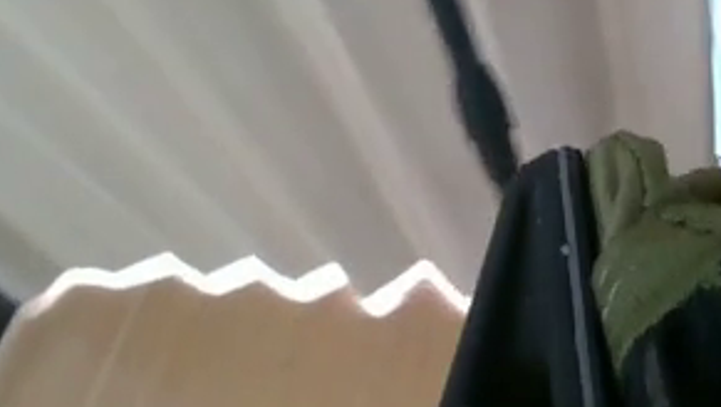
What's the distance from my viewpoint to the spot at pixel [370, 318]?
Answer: 138.3 cm
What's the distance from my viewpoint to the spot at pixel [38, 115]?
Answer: 110.6 cm
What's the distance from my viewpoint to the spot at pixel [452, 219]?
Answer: 109.1 cm
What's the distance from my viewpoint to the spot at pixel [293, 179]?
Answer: 107.9 cm
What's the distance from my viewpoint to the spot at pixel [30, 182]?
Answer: 125.5 cm
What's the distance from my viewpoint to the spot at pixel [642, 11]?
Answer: 69.2 cm
